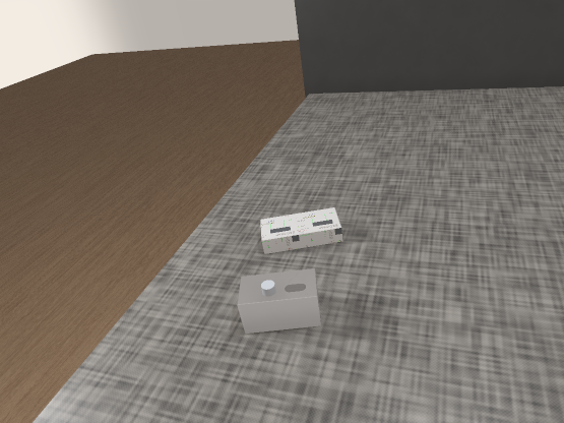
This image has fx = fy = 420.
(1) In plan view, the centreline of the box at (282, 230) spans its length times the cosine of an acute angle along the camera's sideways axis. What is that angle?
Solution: 4 deg
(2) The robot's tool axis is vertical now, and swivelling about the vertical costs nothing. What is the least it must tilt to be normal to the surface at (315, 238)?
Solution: 90 deg
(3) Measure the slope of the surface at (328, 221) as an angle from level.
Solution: 0 deg
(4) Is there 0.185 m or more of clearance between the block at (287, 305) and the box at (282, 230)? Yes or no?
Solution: no
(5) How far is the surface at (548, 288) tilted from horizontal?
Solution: 0 deg
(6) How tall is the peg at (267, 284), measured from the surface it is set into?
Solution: 0.009 m
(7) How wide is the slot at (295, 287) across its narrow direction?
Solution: 0.011 m
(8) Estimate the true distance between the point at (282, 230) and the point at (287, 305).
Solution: 0.147 m
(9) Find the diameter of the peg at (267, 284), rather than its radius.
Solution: 0.014 m
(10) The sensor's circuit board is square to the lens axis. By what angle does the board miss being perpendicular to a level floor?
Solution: 32 deg
